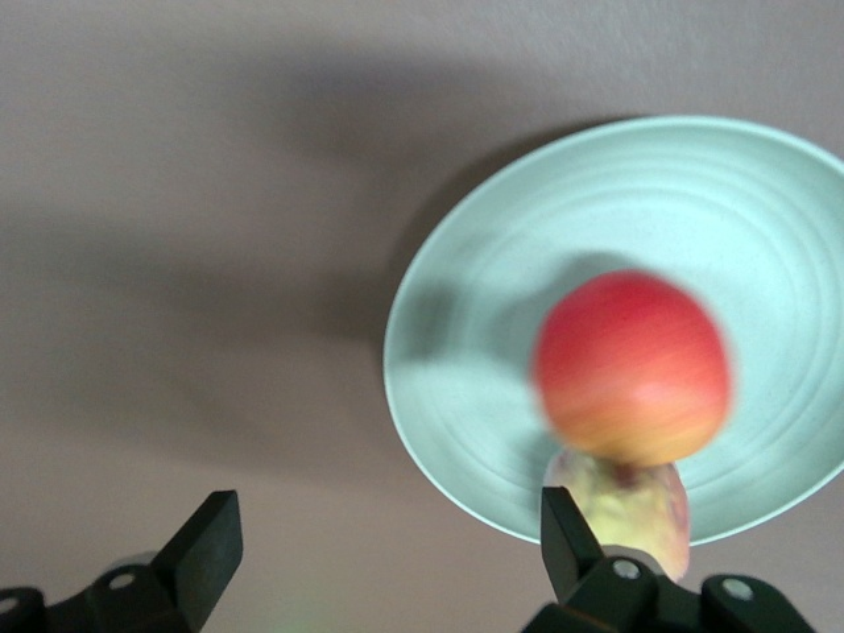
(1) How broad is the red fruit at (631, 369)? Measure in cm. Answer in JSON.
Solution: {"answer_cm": 6.8}
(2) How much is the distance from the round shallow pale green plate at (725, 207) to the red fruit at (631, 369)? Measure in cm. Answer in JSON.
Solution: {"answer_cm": 8.4}
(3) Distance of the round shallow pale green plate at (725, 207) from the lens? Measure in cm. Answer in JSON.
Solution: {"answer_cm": 20.6}
